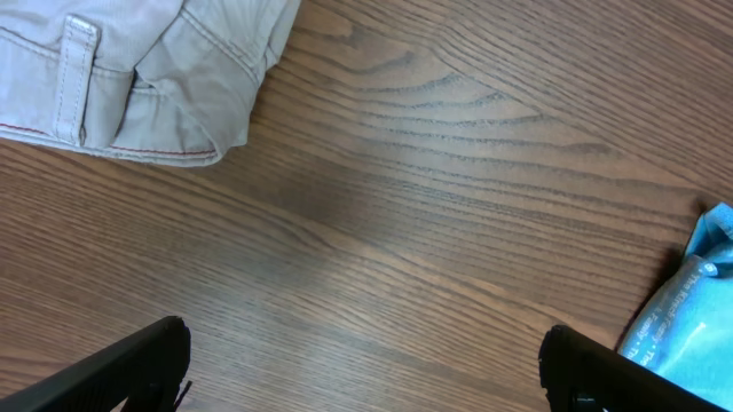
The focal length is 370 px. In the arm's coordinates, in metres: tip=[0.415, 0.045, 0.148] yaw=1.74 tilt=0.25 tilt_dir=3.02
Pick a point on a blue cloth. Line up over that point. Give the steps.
Blue cloth: pixel (678, 342)
Spot straight below the gripper: (349, 208)
Gap right in the picture ≈ 0.235 m
Gap up in the picture ≈ -0.097 m
Picture right, in the arm's axes = (cos(yaw), sin(yaw)) = (cos(1.74), sin(1.74)) = (-0.168, 0.986)
Picture up, in the arm's axes = (-sin(yaw), cos(yaw)) = (-0.986, -0.168)
Move = gap right × picture right + gap up × picture up = 0.235 × (-0.168, 0.986) + (-0.097) × (-0.986, -0.168) = (0.056, 0.248) m
Goal = tip + move = (0.415, 0.045) + (0.056, 0.248) = (0.471, 0.293) m
Distance to move = √(0.056² + 0.248²) = 0.254 m
Already lined up (within 0.02 m)? 0.254 ≥ 0.02, so no
